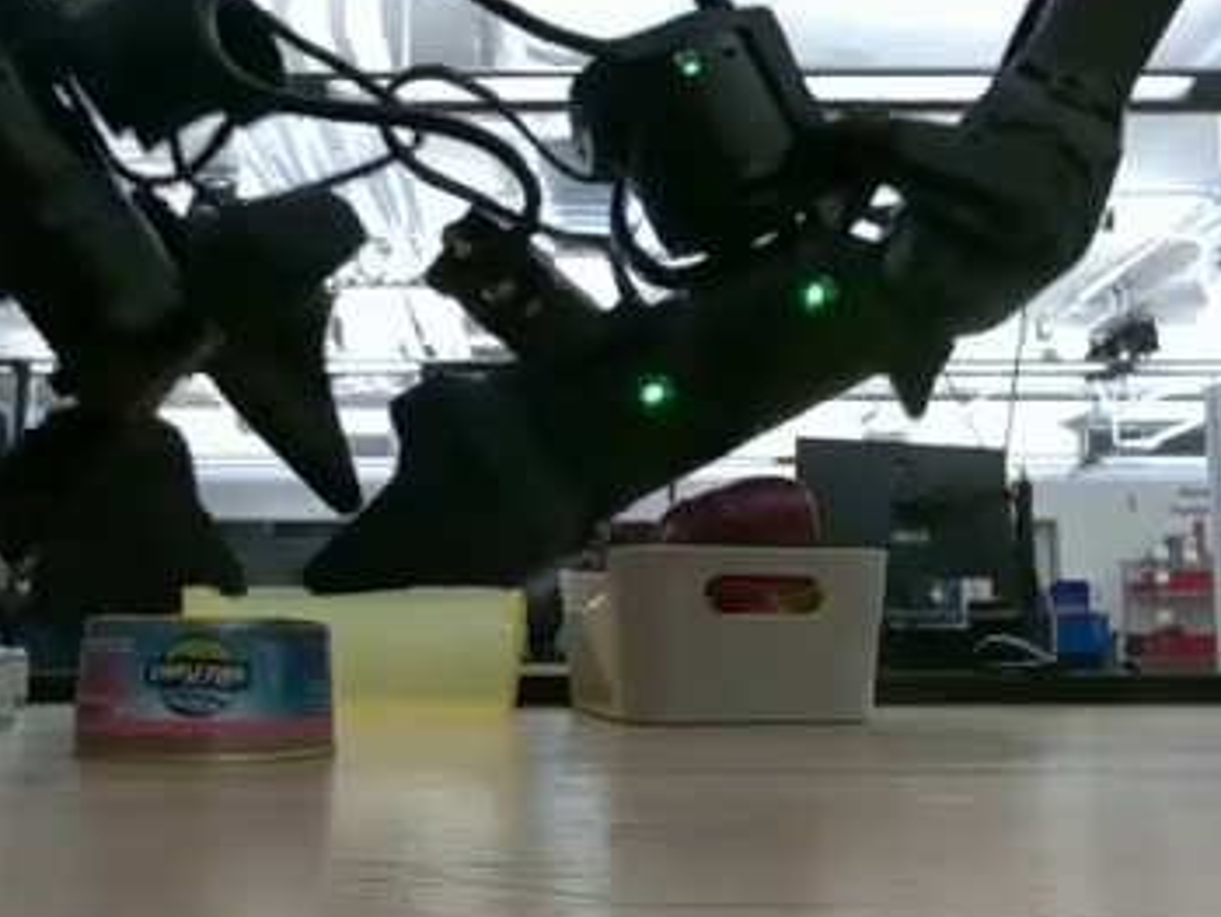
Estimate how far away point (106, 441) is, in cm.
44.6
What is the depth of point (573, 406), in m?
0.371
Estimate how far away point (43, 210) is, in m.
0.386
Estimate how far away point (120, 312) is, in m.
0.390
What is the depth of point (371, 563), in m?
0.377
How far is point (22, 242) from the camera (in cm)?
39.1
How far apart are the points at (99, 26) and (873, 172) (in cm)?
26.9
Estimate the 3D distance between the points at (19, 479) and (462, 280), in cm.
20.2
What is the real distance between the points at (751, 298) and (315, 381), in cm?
15.5
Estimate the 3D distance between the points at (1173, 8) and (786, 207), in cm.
13.8
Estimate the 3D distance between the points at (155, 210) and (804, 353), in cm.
24.6
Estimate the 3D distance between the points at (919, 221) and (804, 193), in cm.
3.7
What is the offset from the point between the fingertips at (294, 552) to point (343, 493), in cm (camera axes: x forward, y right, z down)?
-2.7, 2.3, -2.2
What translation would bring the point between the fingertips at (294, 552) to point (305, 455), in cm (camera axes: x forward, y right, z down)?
-3.9, 1.3, -3.4
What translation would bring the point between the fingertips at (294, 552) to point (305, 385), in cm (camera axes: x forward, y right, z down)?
-2.8, 1.0, -6.0
